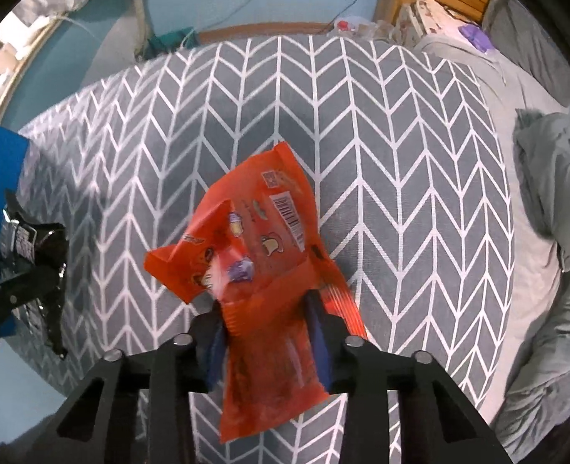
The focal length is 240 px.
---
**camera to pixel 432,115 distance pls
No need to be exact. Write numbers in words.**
One hundred forty-one millimetres

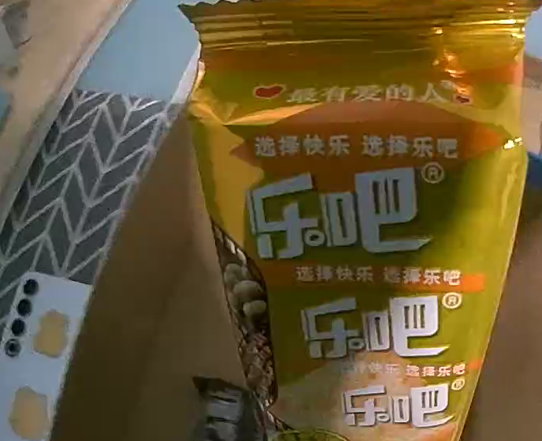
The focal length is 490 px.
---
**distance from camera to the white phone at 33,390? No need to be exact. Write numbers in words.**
Two hundred ninety-two millimetres

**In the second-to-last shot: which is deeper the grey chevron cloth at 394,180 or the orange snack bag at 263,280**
The grey chevron cloth

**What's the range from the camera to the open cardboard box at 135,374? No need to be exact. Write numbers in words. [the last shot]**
Two hundred eighty-five millimetres

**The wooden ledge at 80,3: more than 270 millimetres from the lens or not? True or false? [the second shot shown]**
True

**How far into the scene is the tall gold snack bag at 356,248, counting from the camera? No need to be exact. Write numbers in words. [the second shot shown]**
Sixty millimetres

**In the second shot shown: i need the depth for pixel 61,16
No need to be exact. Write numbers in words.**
Three hundred ninety-three millimetres

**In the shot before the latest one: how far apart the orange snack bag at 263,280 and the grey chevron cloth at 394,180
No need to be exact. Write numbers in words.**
One hundred three millimetres

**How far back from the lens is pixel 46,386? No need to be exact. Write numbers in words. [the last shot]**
Two hundred ninety-three millimetres

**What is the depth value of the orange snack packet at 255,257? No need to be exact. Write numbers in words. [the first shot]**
One hundred two millimetres

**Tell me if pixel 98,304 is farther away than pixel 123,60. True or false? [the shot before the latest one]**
False

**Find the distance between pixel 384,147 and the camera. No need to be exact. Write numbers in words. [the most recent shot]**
Fifty-six millimetres

